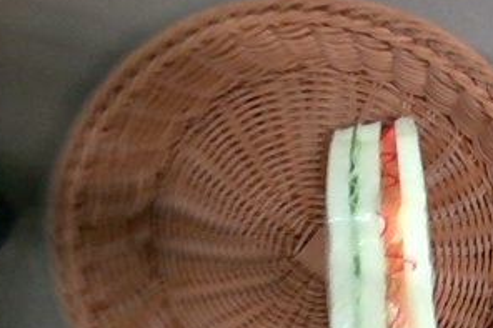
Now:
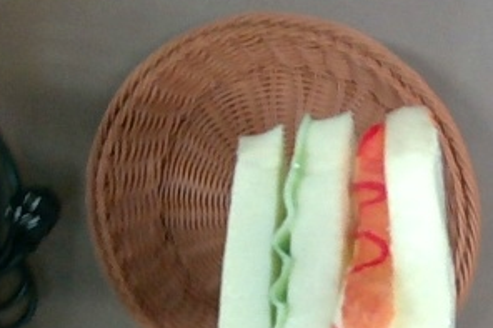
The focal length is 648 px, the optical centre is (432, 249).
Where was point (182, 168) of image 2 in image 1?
[183, 188]
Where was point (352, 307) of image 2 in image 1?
moved
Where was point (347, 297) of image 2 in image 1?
moved
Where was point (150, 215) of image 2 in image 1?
[134, 243]
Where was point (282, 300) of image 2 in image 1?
moved
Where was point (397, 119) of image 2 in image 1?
moved
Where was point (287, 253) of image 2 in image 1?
moved
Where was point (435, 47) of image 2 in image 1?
out of view
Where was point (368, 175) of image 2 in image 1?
moved
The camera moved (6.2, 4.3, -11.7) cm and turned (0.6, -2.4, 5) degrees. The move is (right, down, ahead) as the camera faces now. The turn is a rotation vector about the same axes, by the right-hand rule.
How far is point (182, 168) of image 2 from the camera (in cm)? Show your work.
Same point in image 1: (183, 188)
Lens distortion: small
With the camera's turn undone = (183, 188) rotated by (-0.6, 2.4, -5) degrees = (210, 216)
Parallax in y = 216 - 168 = 48 px
Pixels from centre = 216 - 249 = -33 px
Depth = (focal length · move down - pixels from centre · move ahead) / parallax = (648 · 4.3 - (-33) · (-11.7)) / 48 = (2786.4 - 386.1) / 48 = 2400.3 / 48 = 50.0 cm
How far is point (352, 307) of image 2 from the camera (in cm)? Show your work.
Same point in image 1: it moved, so can't triangulate
Depth by eye ≈ 12.9 cm
